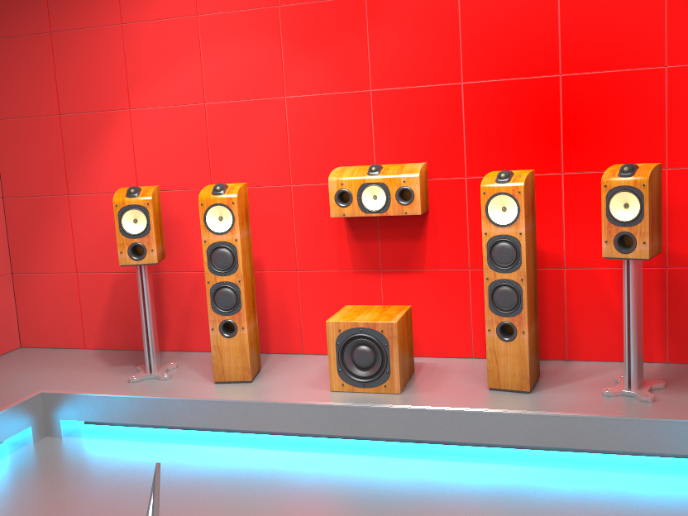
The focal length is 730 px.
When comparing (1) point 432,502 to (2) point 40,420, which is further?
(2) point 40,420

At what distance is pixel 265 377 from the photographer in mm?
3966

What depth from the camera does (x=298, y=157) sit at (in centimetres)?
416

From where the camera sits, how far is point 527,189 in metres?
3.37

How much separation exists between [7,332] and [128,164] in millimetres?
1414

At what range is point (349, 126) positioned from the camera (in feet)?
13.3

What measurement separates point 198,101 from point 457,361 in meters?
2.11

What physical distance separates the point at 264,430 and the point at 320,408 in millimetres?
323

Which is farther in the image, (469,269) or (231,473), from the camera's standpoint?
(469,269)

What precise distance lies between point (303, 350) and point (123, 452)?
116 cm

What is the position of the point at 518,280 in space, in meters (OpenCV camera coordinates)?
(0.81, 0.11, 3.38)

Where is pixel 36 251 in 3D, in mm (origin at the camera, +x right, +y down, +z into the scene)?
(-1987, -41, 4783)

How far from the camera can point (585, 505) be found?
290 centimetres

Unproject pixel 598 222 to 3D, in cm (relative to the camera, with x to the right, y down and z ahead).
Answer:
(131, -18, 375)

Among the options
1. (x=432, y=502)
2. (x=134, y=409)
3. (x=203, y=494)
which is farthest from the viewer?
(x=134, y=409)

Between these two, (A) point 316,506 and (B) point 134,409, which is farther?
(B) point 134,409

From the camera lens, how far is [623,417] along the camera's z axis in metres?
3.10

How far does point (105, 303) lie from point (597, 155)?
3087mm

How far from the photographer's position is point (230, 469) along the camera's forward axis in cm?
345

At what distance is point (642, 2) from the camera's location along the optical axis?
11.6ft

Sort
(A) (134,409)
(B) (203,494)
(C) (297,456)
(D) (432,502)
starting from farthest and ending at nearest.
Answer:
(A) (134,409) → (C) (297,456) → (B) (203,494) → (D) (432,502)

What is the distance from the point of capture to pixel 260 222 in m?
4.30

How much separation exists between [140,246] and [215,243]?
450 mm
